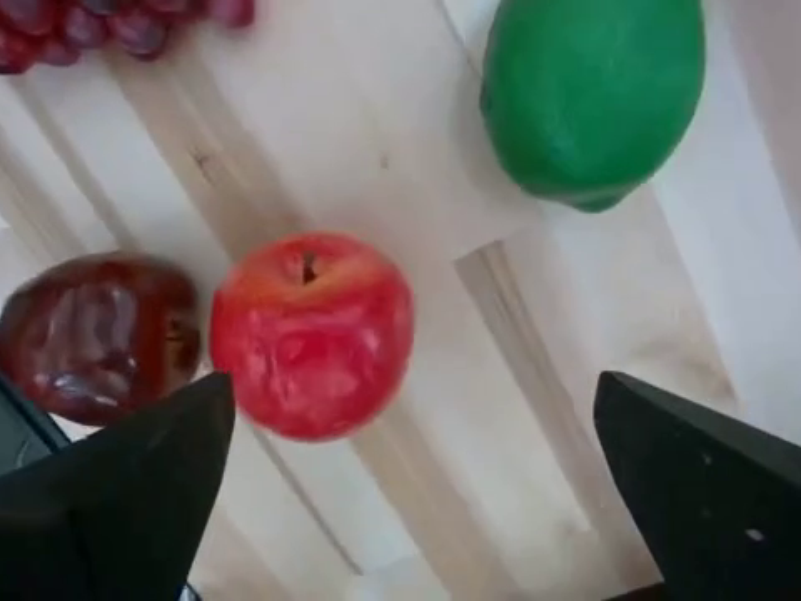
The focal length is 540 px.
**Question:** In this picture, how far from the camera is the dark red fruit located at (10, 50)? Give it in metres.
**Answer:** 0.199 m, roughly.

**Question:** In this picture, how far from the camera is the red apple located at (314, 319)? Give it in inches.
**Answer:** Maybe 7.3 in.

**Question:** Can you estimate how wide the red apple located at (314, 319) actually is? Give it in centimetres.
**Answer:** Looks like 7.5 cm.

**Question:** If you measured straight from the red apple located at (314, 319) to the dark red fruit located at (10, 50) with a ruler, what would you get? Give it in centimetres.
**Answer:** It's about 15.3 cm.

